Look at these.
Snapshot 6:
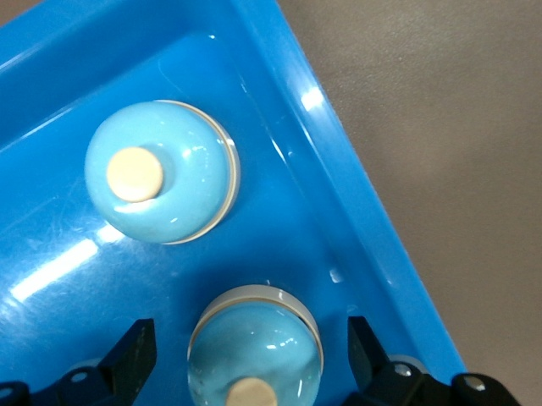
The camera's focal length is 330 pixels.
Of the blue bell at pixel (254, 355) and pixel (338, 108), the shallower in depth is the blue bell at pixel (254, 355).
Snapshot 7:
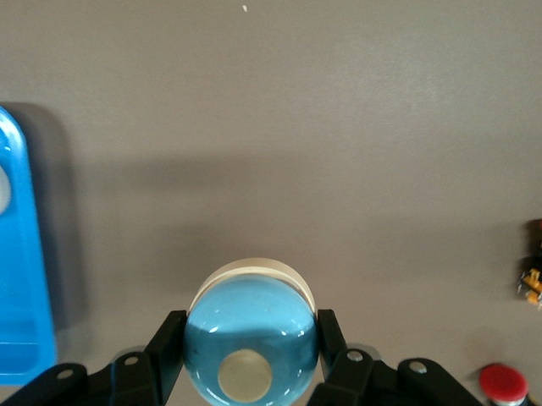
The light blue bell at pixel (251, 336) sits 12.0 centimeters from the camera.
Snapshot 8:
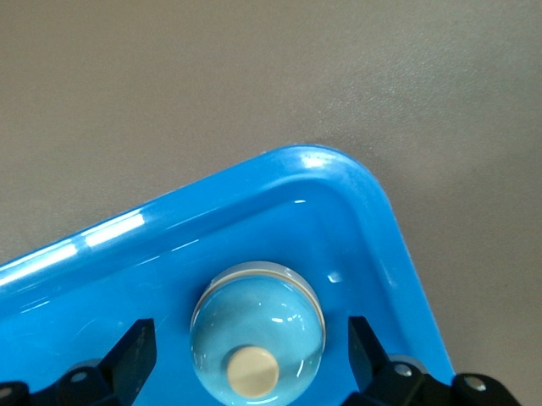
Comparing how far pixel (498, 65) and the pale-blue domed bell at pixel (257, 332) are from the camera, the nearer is the pale-blue domed bell at pixel (257, 332).
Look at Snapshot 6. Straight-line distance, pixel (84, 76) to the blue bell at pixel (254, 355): 13.9 centimeters.
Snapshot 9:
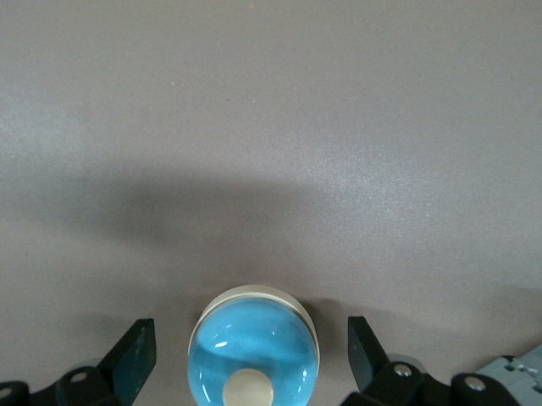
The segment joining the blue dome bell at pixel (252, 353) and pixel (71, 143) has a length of 13.4 centimeters.
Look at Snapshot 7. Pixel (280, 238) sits 30.3 centimeters from the camera.
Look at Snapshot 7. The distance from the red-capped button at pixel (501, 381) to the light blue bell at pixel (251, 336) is 31.5 centimeters.
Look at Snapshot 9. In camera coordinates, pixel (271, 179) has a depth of 16.2 centimeters.
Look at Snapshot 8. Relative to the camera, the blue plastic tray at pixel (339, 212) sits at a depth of 14.6 centimeters.
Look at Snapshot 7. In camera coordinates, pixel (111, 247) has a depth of 31.0 centimeters.
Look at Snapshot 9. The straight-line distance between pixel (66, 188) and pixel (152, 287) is 6.6 centimeters.
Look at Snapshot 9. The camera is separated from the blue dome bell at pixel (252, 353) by 13.4 centimeters.
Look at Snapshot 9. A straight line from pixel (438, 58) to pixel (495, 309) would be 12.7 centimeters long.
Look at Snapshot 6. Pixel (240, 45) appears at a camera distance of 13.8 centimeters.
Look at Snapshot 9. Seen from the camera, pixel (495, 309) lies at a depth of 16.1 centimeters.
